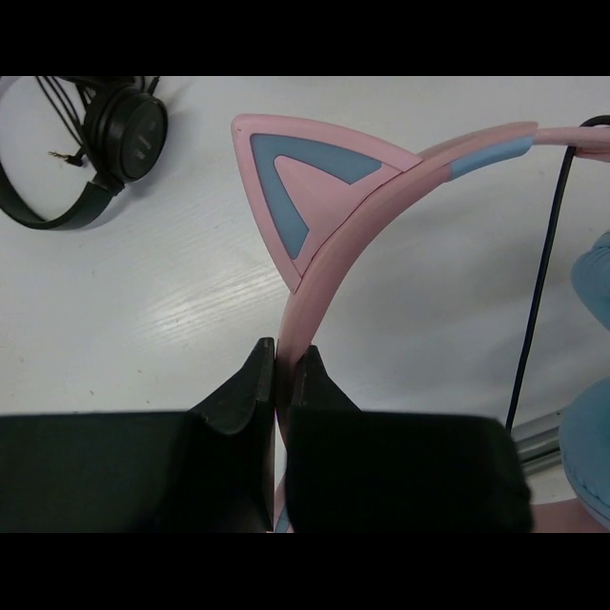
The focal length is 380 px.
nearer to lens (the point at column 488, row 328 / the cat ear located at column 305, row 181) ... the cat ear located at column 305, row 181
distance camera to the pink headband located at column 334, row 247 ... 11.1 cm
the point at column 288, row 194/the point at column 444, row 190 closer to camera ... the point at column 288, row 194
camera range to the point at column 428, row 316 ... 32.0 cm
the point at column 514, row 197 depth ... 30.7 cm
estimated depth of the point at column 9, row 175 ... 32.6 cm
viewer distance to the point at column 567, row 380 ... 32.0 cm
